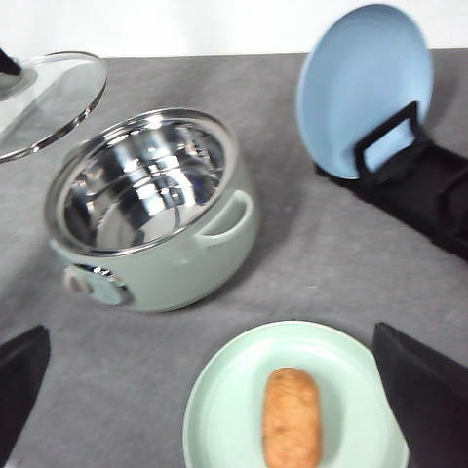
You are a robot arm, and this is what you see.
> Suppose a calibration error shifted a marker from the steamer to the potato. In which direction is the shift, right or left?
right
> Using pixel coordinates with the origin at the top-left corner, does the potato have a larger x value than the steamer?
yes
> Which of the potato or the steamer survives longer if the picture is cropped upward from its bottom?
the steamer
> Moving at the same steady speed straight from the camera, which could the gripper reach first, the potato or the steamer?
the potato
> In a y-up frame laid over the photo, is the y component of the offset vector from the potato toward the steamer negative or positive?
positive
